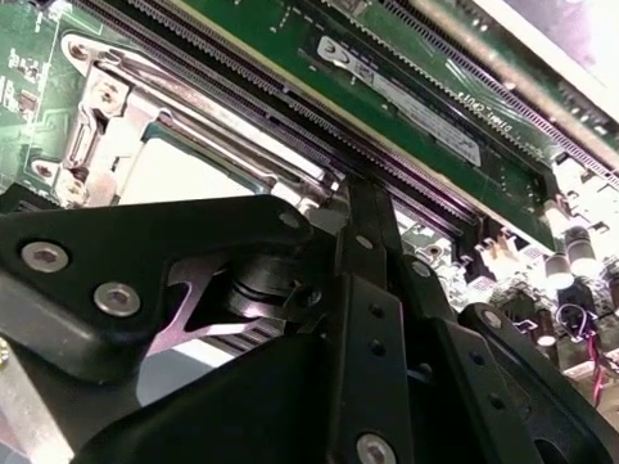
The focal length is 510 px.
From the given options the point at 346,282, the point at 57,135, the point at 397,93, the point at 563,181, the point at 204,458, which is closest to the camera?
the point at 204,458

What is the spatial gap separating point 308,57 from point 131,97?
2.54 inches

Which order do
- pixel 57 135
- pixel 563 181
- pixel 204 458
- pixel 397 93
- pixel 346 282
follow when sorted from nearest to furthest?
pixel 204 458
pixel 346 282
pixel 397 93
pixel 563 181
pixel 57 135

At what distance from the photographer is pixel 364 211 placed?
13.7cm

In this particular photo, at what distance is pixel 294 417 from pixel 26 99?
0.14m

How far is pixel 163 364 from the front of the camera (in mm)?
244

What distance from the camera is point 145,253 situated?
86 mm

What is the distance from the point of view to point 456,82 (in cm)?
13.1

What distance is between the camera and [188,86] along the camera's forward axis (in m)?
0.14

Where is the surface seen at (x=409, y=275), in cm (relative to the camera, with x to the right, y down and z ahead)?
(2.4, 1.0, 12.0)

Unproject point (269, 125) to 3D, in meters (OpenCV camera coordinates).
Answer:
(-0.012, -0.031, 0.148)

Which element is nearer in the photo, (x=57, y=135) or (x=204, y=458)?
(x=204, y=458)

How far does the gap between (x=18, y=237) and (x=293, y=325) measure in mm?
55

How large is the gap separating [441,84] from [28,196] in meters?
0.15

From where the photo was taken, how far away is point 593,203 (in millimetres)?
150

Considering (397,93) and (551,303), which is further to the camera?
(551,303)

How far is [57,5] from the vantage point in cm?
13.8

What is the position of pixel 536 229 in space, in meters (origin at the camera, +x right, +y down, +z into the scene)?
(0.057, -0.001, 0.125)

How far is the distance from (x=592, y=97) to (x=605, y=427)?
7.3 cm

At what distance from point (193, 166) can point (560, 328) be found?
5.76 inches

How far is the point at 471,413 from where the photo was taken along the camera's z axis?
79mm

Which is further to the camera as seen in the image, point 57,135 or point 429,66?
point 57,135

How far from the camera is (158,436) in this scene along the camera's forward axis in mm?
62
